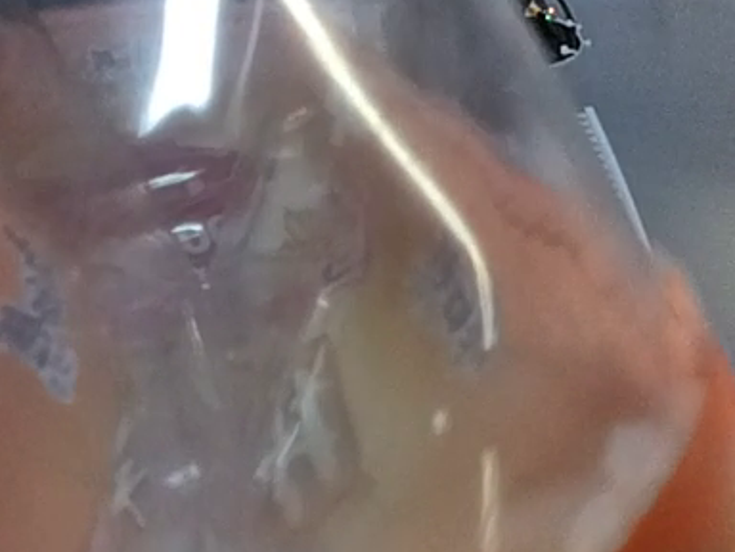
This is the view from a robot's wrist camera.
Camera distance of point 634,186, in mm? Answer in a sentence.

The camera sees point 634,186 at a depth of 492mm.

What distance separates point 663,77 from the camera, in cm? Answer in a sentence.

Along the camera's viewing axis, point 663,77 is 57.1cm out.

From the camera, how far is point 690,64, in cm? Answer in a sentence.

Measured from the camera, point 690,64 is 58.1cm away.

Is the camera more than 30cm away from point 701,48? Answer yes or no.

Yes.

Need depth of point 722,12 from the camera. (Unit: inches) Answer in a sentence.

The z-distance from the camera to point 722,12 is 24.9in.

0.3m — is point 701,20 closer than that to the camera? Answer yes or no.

No.

